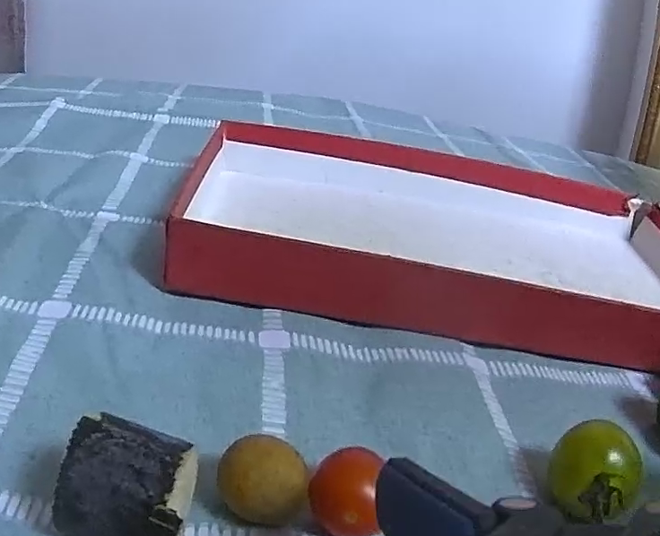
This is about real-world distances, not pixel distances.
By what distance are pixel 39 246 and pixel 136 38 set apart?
102.0 cm

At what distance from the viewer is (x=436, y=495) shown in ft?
0.380

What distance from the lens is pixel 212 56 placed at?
1187 millimetres

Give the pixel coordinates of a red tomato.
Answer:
[345, 491]

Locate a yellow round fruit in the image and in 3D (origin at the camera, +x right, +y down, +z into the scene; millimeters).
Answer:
[262,479], at (-17, 56, 171)

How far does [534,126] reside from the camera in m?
1.152

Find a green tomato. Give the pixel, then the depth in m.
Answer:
(594,471), 0.192 m

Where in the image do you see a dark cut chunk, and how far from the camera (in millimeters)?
(125, 504), 140 millimeters

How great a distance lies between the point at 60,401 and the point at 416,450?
4.72 inches

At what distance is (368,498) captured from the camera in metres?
0.172

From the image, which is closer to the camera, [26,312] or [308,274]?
[26,312]

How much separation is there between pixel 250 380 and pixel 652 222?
0.343 metres

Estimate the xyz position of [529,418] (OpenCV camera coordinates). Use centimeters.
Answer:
(8.0, 5.6, 25.0)

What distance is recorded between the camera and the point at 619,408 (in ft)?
0.882

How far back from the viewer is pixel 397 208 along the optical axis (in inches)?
16.61

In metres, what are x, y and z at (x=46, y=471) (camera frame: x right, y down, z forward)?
(-0.080, 0.059, 0.173)

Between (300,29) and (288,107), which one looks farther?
(300,29)

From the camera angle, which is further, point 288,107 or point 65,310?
point 288,107

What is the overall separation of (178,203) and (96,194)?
0.103 metres

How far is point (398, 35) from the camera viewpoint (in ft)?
3.700

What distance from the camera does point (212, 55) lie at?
3.897 feet

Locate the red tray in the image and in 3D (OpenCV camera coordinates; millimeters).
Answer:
(445,272), at (47, 1, 272)
